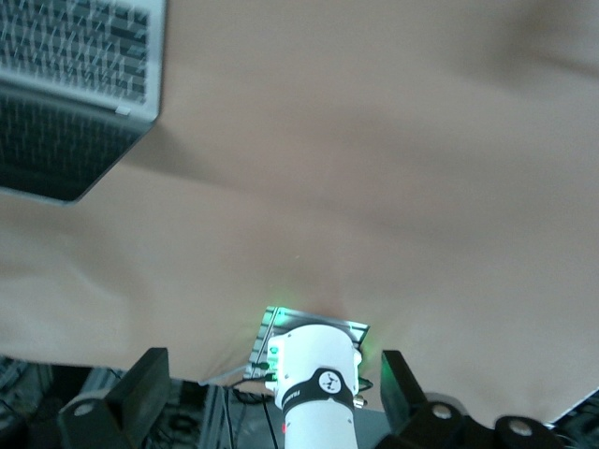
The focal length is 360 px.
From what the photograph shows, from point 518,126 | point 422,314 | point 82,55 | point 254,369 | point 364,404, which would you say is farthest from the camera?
point 364,404

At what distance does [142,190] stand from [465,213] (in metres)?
0.47

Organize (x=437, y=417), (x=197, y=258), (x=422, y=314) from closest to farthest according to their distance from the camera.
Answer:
(x=437, y=417), (x=197, y=258), (x=422, y=314)

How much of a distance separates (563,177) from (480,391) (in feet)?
1.74

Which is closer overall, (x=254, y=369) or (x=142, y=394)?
(x=142, y=394)

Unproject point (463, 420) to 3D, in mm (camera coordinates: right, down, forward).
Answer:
(45, 55, 101)

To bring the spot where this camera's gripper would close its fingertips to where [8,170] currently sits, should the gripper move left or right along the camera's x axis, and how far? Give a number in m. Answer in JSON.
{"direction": "left", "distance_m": 0.233}

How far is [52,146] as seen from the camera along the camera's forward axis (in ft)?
1.13

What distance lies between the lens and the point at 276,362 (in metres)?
0.69

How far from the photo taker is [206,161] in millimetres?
490

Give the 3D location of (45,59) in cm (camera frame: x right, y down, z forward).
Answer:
(-29.1, -18.9, 40.7)

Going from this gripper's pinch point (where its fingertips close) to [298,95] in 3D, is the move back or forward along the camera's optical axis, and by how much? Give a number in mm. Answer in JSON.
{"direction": "forward", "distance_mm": 281}

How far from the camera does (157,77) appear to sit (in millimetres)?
421

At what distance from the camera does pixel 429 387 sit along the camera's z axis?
2.600ft

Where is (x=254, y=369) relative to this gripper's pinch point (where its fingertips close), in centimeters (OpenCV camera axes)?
(-8.8, 23.8, 58.1)

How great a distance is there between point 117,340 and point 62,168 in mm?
478

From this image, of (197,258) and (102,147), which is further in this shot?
(197,258)

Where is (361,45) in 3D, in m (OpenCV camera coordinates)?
(0.069, -0.208, 0.414)

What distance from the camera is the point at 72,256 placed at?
1.888 ft

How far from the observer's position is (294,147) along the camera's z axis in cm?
48.1

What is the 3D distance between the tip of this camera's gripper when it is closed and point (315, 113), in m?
0.36

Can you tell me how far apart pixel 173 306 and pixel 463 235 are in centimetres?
50.3

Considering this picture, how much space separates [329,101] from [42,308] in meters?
0.61

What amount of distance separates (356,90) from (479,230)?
0.976ft

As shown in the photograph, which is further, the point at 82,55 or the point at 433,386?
the point at 433,386

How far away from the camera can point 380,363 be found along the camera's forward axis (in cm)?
74.0

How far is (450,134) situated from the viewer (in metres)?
0.47
